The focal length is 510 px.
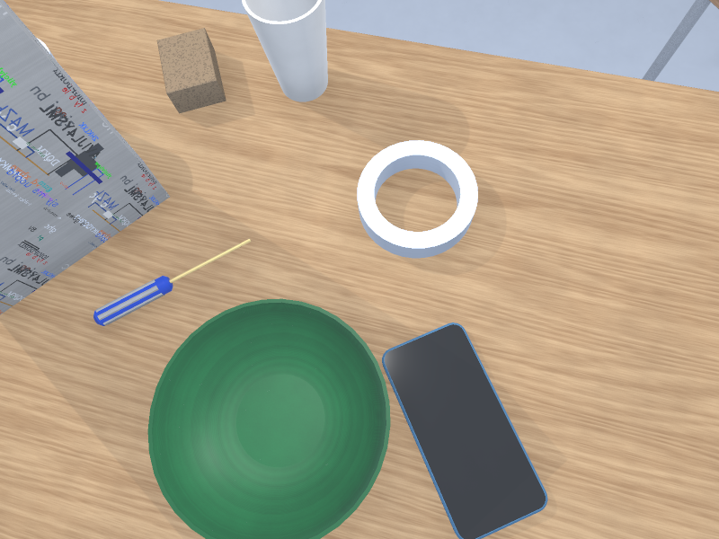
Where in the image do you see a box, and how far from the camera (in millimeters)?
(190, 71), 501 millimeters

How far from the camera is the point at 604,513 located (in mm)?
384

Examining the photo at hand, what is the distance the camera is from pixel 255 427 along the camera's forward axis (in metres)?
0.416

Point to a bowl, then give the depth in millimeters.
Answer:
(269, 423), 416 millimeters

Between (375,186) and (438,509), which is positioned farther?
(375,186)

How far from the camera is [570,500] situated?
1.274 feet

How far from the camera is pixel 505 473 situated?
39.0cm

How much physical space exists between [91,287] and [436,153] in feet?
1.109

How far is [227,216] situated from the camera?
0.484 metres

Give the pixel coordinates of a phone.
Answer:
[463, 433]

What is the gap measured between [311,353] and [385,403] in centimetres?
8.3

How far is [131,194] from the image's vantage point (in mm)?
457

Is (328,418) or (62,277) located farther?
(62,277)

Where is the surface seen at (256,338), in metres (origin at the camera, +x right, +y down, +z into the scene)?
(-0.086, 0.057, 0.426)

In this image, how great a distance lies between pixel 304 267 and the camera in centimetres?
46.3

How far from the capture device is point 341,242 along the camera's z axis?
469mm

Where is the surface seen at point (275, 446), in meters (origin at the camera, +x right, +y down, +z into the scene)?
(-0.067, 0.141, 0.410)

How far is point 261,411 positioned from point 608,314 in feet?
0.990

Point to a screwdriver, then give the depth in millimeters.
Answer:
[146,294], 446 millimeters

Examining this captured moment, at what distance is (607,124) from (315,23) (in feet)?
0.949

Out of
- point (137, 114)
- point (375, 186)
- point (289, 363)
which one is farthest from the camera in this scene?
point (137, 114)
